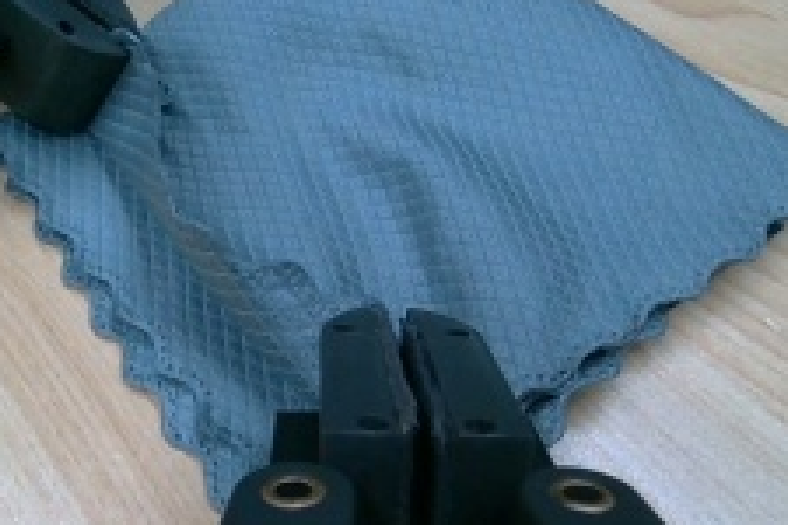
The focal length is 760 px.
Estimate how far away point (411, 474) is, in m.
0.074
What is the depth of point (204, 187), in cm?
13.7
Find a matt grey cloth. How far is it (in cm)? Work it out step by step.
Pixel: (397, 131)
Edge pixels: (127, 376), (641, 35)
Apparent size = sqrt((641 - 127)^2 + (376 - 35)^2) = 617 px
Real size ≈ 11.6 cm
Depth = focal length * real size / apparent size = 760 * 11.6 / 617 = 14.3 cm
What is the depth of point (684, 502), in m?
0.109
